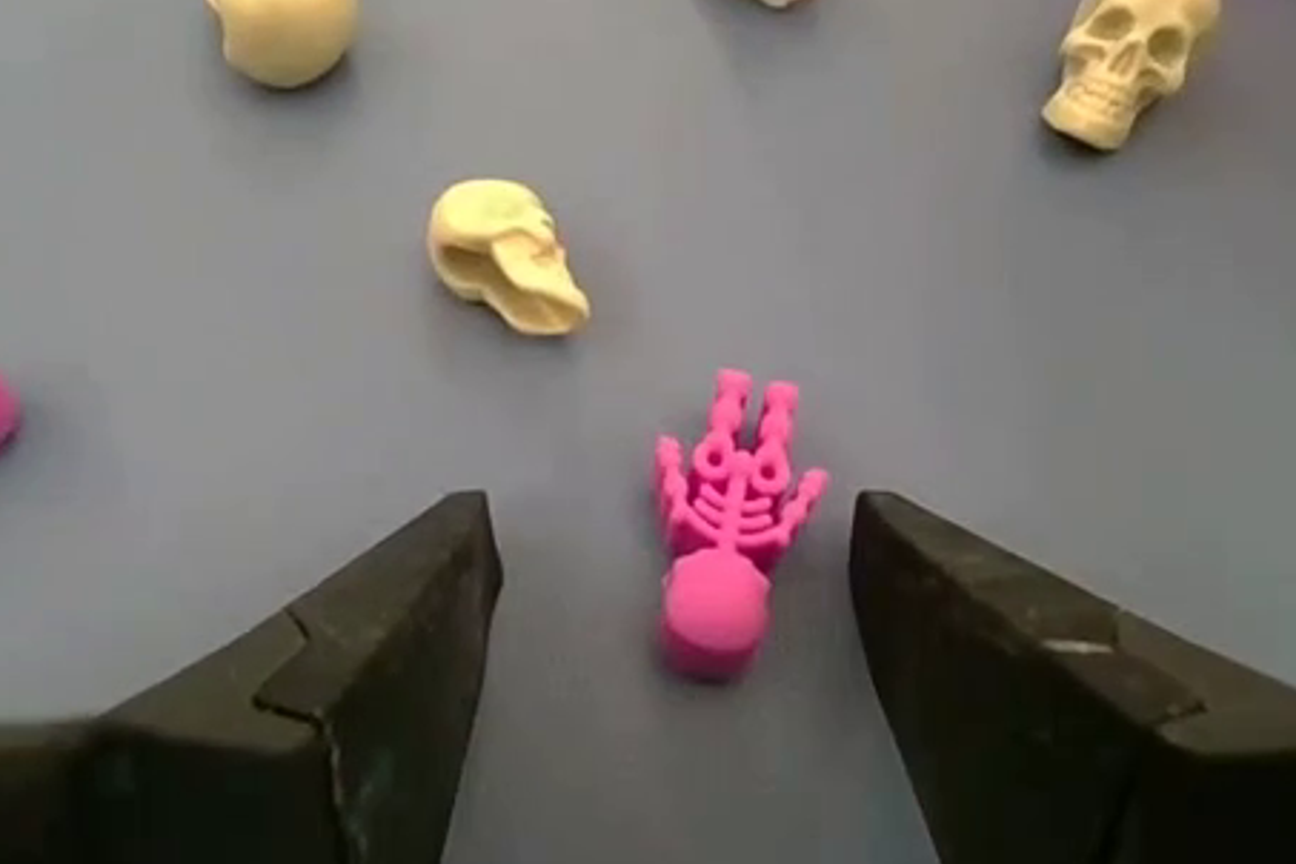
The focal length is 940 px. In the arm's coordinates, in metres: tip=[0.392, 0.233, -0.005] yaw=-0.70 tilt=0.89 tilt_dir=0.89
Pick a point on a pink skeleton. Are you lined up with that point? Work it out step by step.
Pink skeleton: pixel (728, 522)
Where the gripper would land, going straight down: (674, 553)
Error right in the image ≈ 0.006 m
Error up in the image ≈ 0.001 m
Image right, in the arm's axes = (cos(yaw), sin(yaw)) = (cos(-0.70), sin(-0.70)) = (0.765, -0.644)
Image up, in the arm's axes = (-sin(yaw), cos(yaw)) = (0.644, 0.765)
Move = error right · image right + error up · image up = 0.006 · (0.765, -0.644) + 0.001 · (0.644, 0.765) = (0.005, -0.003) m
Target = tip + move = (0.392, 0.233) + (0.005, -0.003) = (0.397, 0.230) m
Length of the move = √(0.005² + (-0.003)²) = 0.006 m
Lined up (within 0.02 m)? 0.006 < 0.02, so yes
